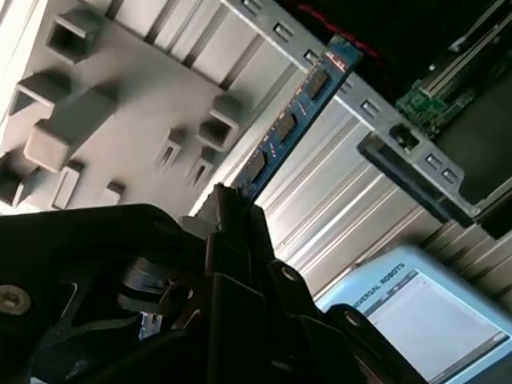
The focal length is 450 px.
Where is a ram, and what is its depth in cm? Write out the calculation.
Position in the image: (294, 111)
Opposite edges: (244, 194), (350, 43)
Span in pixels = sqrt((350 - 244)^2 + (194 - 43)^2) = 184 px
Physical span ≈ 6.0 cm
Distance from the camera = focal length * physical span / span in pixels = 450 * 6.0 / 184 = 14.7 cm
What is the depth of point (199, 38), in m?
0.40
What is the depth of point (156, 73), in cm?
41.4
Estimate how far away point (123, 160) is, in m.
0.46
